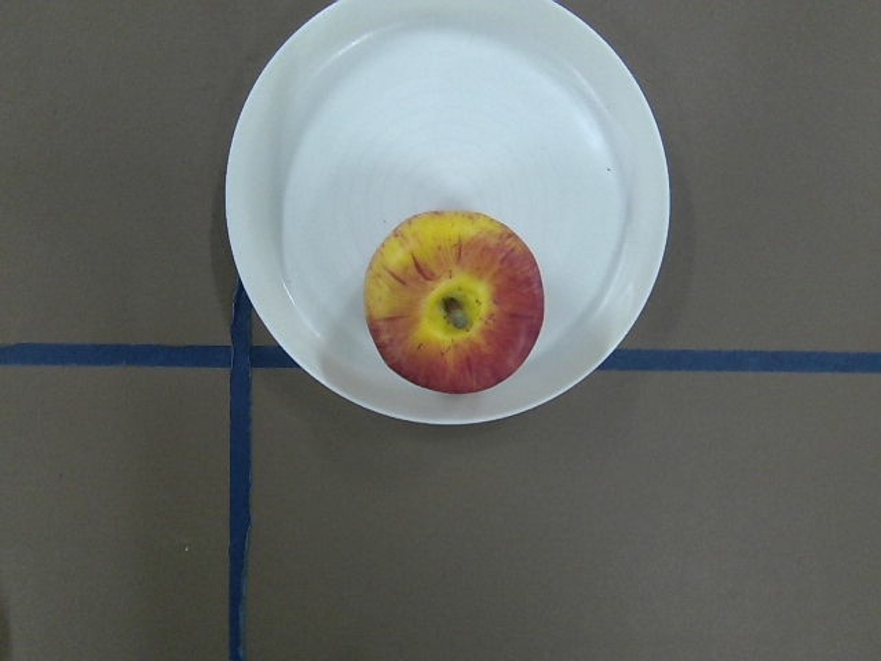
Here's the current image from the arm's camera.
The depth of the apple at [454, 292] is 9.1 inches.
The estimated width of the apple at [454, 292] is 2.6 inches.
